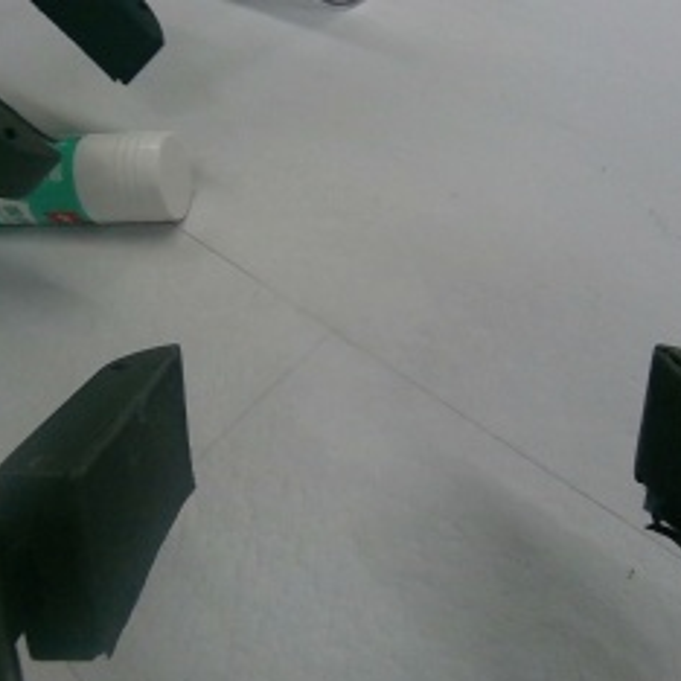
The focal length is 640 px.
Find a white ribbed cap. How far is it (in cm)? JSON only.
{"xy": [132, 167], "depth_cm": 17.8}
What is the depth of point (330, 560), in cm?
13.3
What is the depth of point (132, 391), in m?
0.084
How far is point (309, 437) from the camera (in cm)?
15.0
